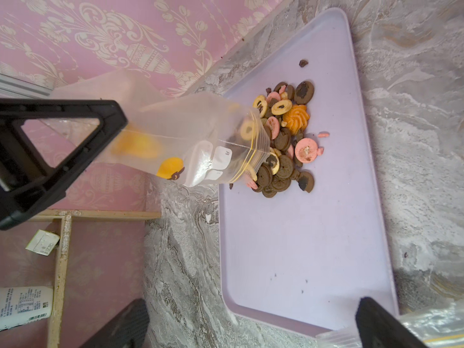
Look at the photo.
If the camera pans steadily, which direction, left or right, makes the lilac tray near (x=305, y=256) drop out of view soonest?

left

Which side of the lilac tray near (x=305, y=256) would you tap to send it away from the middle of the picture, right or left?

left

